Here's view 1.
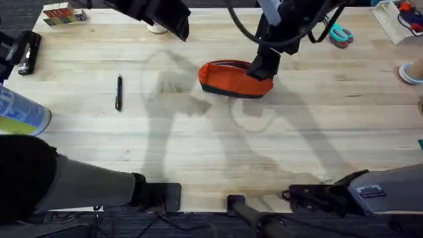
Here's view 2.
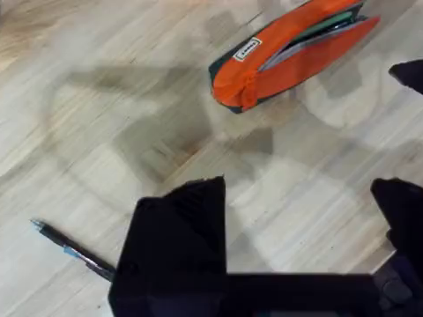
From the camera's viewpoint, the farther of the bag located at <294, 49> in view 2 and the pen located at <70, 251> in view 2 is the pen.
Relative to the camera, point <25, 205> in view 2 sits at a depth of 16.5 inches.
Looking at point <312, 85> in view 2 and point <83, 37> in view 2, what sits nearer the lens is point <83, 37> in view 2.
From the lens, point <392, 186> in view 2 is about 7.4 inches away.
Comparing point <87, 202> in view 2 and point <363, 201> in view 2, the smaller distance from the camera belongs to point <87, 202> in view 2.
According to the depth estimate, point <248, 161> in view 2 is 18.4 inches from the camera.
